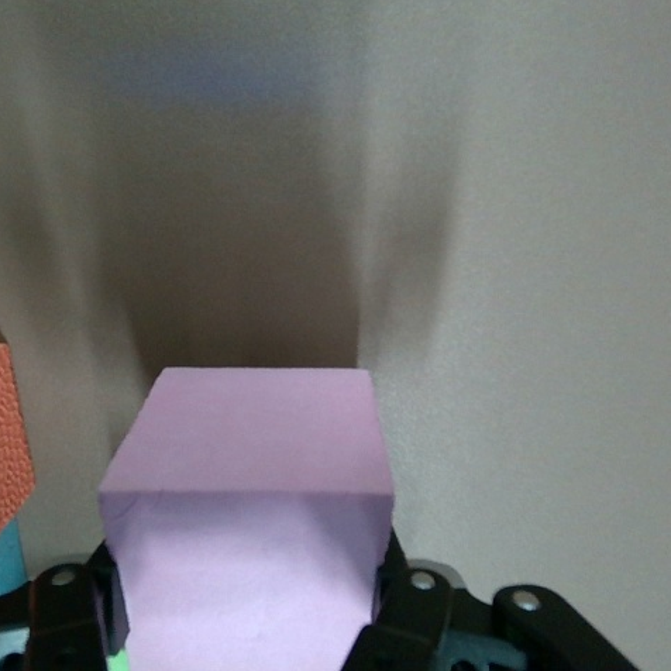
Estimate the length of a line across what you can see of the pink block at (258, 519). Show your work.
Actual size ≈ 6.0 cm
Edge pixels: (103, 519), (389, 519)
Apparent size = 389 − 103 = 286 px
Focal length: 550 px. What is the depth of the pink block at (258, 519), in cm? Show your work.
Depth = focal length × actual size ÷ apparent size = 550 × 6.0 ÷ 286 = 11.5 cm
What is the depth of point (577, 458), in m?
0.19
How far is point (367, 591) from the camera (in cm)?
12.2
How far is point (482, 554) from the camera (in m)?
0.21
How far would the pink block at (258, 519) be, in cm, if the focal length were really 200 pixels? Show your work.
Depth = focal length × actual size ÷ apparent size = 200 × 6.0 ÷ 286 = 4.2 cm
